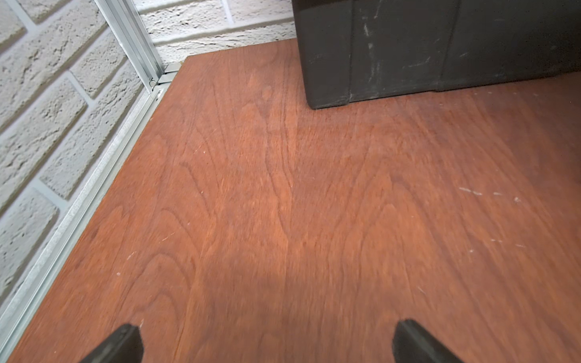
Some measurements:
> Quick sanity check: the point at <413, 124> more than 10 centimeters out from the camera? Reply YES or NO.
YES
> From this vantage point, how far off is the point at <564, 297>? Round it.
16 centimeters
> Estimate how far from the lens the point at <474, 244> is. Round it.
18 centimeters
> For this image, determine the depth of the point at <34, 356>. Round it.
18 centimeters
